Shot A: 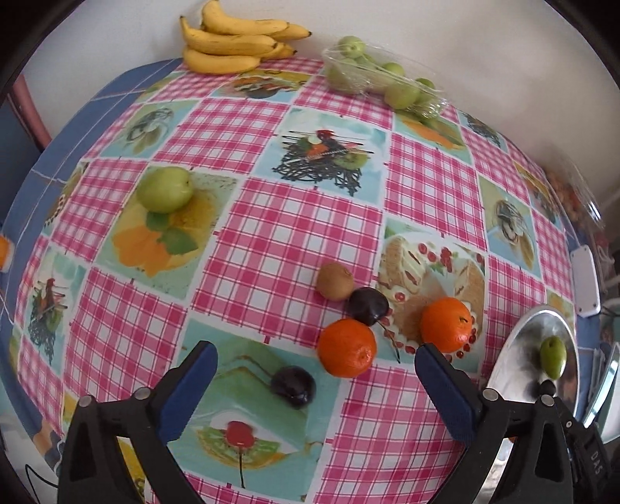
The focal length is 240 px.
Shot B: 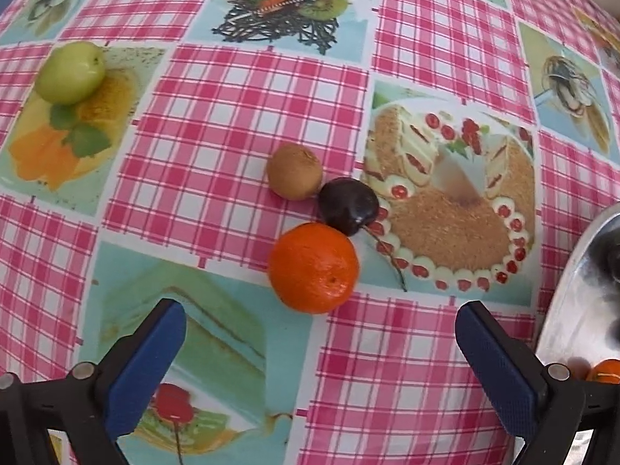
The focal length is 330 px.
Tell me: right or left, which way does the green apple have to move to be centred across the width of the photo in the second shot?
right
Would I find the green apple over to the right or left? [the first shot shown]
left
